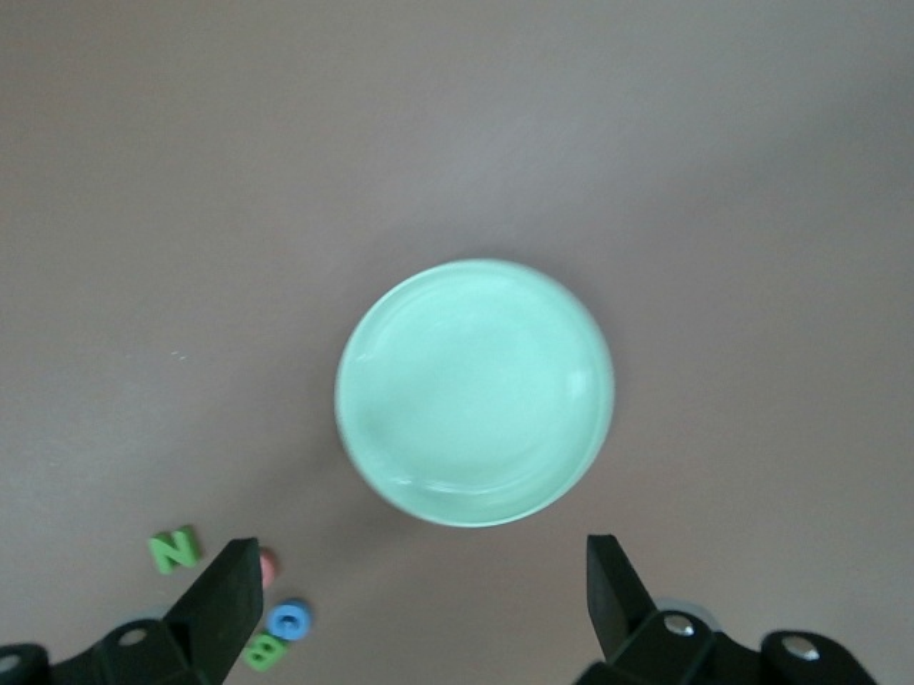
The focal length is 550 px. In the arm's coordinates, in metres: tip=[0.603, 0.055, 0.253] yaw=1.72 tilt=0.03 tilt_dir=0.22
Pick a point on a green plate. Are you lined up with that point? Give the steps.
Green plate: at (474, 377)
Spot straight below the gripper: (441, 374)
Offset right in the image ≈ 0.025 m
Offset up in the image ≈ -0.003 m
Image right, in the arm's axes = (cos(yaw), sin(yaw)) = (cos(1.72), sin(1.72)) = (-0.149, 0.989)
Image up, in the arm's axes = (-sin(yaw), cos(yaw)) = (-0.989, -0.149)
Move = offset right × image right + offset up × image up = 0.025 × (-0.149, 0.989) + (-0.003) × (-0.989, -0.149) = (-0.001, 0.025) m
Goal = tip + move = (0.603, 0.055) + (-0.001, 0.025) = (0.602, 0.080) m
Distance to move = √((-0.001)² + 0.025²) = 0.025 m
Lined up (within 0.02 m)? 0.025 ≥ 0.02, so no
